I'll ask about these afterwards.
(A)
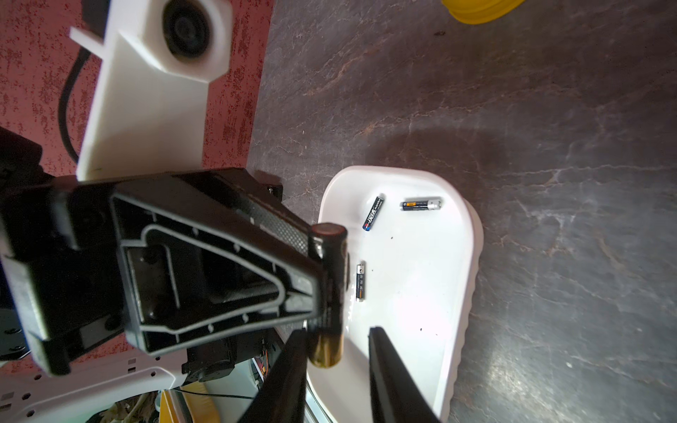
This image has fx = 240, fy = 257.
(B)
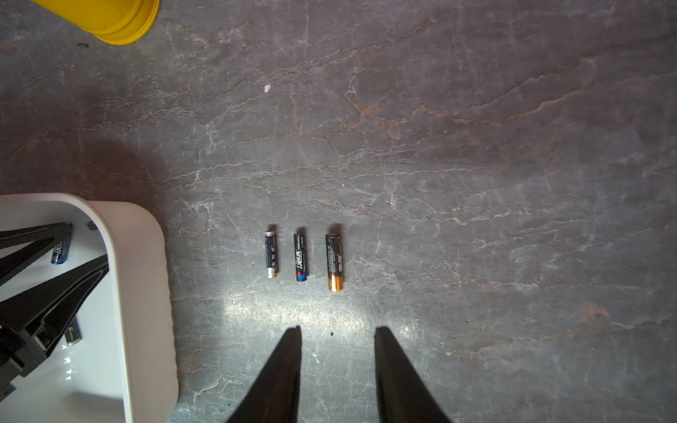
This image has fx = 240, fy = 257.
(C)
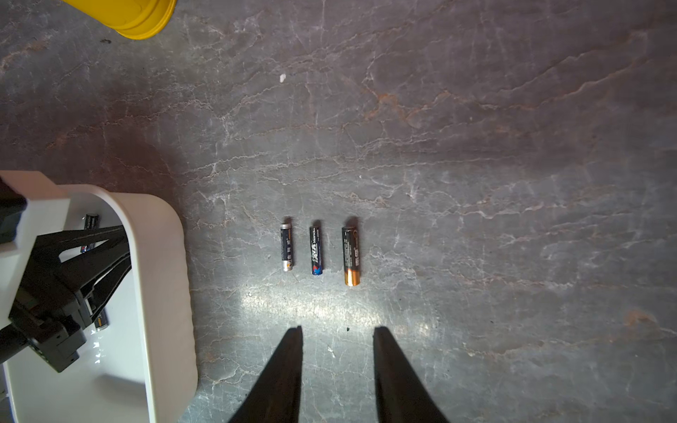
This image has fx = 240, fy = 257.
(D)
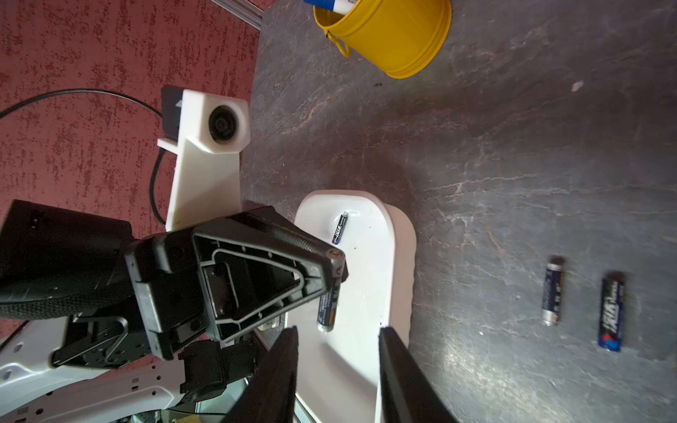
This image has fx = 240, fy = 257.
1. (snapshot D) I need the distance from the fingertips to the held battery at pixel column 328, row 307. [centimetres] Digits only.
2.8
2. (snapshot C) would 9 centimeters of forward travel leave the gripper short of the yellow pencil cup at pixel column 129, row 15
yes
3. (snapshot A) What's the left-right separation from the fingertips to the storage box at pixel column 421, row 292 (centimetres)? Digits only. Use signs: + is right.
+8.9
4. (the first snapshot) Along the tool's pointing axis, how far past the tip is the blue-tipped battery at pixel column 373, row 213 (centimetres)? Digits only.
19.3
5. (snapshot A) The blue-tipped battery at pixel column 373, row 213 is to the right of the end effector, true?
yes
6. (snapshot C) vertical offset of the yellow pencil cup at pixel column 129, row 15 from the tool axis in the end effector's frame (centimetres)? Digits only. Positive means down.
-13.7
